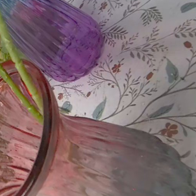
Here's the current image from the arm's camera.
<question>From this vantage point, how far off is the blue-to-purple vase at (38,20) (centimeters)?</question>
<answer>32.3 centimeters</answer>
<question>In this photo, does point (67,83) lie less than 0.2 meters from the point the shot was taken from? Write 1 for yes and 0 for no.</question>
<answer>0</answer>
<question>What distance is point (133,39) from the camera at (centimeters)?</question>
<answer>40.0 centimeters</answer>
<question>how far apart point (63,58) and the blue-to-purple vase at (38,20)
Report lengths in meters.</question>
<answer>0.067 meters</answer>
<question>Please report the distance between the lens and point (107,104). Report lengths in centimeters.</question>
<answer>38.7 centimeters</answer>
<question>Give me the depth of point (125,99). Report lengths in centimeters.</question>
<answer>37.6 centimeters</answer>
